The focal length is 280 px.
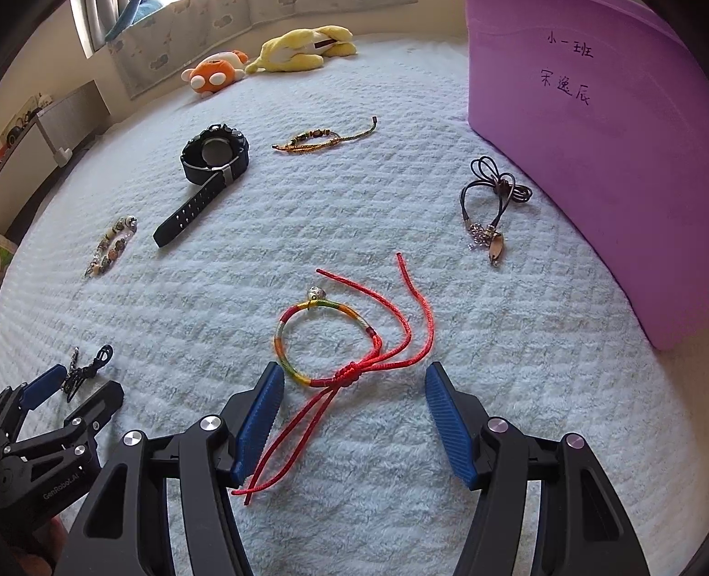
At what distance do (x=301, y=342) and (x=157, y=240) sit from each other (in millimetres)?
149

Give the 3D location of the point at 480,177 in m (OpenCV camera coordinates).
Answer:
(0.097, -0.087, 0.191)

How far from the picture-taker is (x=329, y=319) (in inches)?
5.42

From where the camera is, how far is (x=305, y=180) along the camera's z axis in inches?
8.10

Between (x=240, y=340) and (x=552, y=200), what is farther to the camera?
(x=552, y=200)

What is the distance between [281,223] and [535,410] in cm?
18.4

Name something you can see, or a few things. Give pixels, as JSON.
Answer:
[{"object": "red string bracelet", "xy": [328, 344]}]

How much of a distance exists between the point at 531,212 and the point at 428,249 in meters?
0.096

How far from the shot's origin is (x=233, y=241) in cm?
17.6

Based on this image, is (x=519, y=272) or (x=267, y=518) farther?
(x=519, y=272)

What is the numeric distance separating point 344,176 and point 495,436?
195 millimetres

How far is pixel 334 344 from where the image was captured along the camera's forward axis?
0.427 ft

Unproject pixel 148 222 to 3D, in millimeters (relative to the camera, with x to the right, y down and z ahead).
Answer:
(-194, -65, 209)

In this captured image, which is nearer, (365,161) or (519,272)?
(519,272)

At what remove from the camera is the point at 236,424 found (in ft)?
0.246

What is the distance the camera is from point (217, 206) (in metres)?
0.203

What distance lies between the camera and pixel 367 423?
109mm

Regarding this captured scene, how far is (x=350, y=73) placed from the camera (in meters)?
0.396
